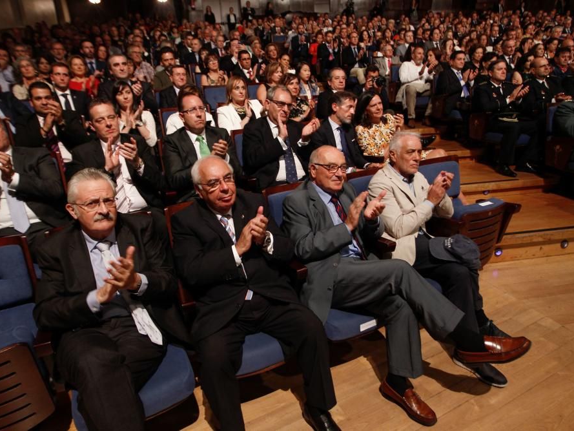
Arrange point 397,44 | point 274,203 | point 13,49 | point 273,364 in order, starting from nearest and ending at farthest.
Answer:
1. point 273,364
2. point 274,203
3. point 13,49
4. point 397,44

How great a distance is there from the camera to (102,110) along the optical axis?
2.09m

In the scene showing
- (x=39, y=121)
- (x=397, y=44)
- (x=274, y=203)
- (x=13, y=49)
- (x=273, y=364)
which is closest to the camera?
(x=273, y=364)

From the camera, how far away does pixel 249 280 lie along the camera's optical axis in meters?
1.58

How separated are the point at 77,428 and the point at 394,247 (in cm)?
140

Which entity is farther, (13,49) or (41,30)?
(41,30)

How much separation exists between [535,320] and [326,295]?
1259 mm

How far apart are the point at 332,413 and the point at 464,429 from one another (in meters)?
0.50

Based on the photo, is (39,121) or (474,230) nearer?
(474,230)

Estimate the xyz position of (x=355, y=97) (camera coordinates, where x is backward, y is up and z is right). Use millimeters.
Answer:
(-2621, 797, 463)

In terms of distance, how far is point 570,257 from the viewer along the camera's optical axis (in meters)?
2.71

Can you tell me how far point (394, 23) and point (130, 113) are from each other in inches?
392

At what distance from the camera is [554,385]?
66.5 inches

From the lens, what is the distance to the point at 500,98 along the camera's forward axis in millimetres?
3817

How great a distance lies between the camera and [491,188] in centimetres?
339

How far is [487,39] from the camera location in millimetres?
7521

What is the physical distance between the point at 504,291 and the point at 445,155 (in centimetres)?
91

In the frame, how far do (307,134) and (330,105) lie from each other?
1.21 feet

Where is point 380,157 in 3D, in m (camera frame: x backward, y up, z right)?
(-2.71, 0.40, 0.65)

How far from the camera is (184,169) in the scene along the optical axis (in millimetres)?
2308

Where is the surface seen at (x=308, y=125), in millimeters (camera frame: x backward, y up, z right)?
(-2496, 581, 141)

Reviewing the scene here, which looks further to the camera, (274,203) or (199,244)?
(274,203)

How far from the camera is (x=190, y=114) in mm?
2342
